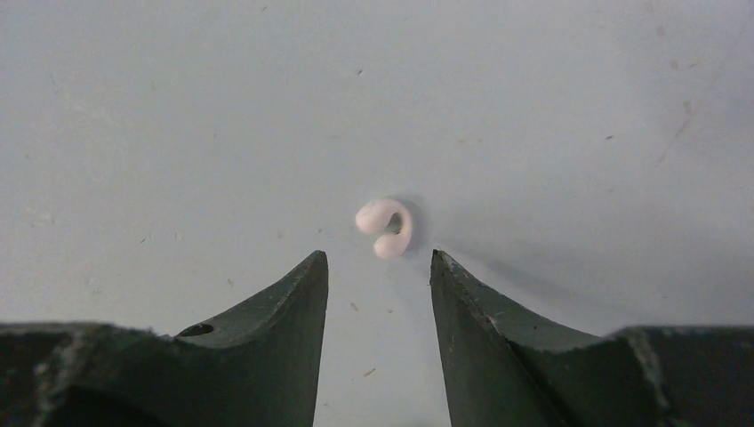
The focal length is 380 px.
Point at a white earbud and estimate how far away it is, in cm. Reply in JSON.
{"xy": [375, 215], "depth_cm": 17.9}
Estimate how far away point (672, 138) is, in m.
0.17
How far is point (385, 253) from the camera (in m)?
0.18
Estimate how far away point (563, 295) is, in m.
0.19
